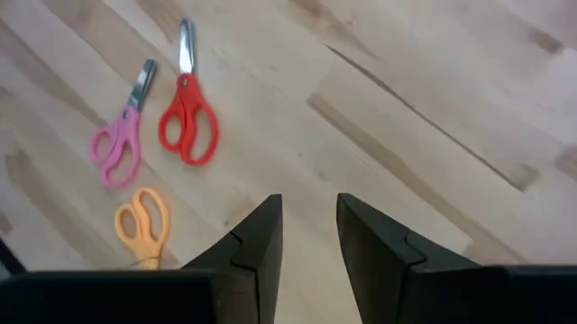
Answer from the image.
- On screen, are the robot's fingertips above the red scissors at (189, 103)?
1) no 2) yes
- 1
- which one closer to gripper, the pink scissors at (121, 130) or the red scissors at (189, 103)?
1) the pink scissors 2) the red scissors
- 2
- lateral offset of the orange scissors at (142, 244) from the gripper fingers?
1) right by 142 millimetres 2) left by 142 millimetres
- 2
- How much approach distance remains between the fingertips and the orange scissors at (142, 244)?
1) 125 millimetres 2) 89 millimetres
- 1
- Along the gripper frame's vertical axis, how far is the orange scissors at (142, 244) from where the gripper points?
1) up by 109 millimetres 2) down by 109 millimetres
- 2
